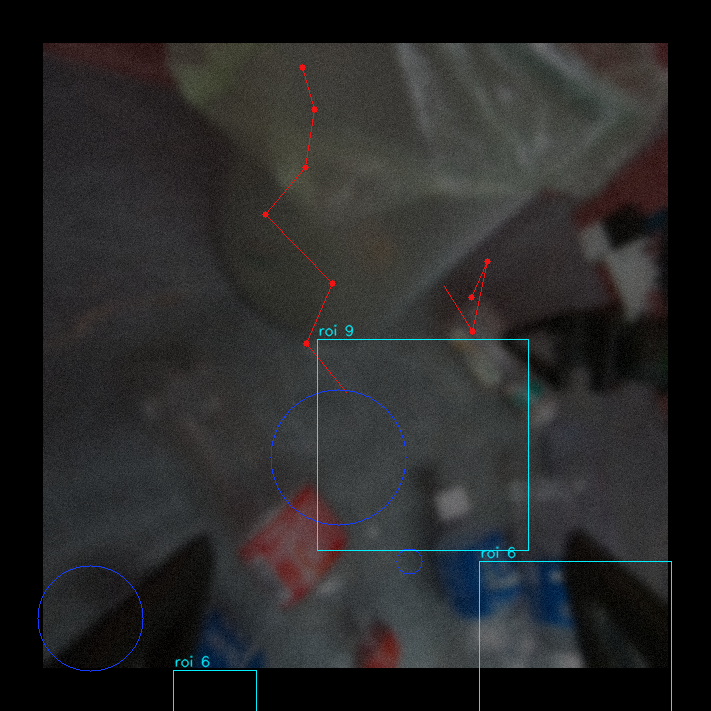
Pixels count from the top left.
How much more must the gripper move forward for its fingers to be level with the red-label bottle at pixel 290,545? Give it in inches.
Estimated 3.6 inches.
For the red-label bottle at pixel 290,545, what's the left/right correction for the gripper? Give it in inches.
It comes to 2.4 inches left.
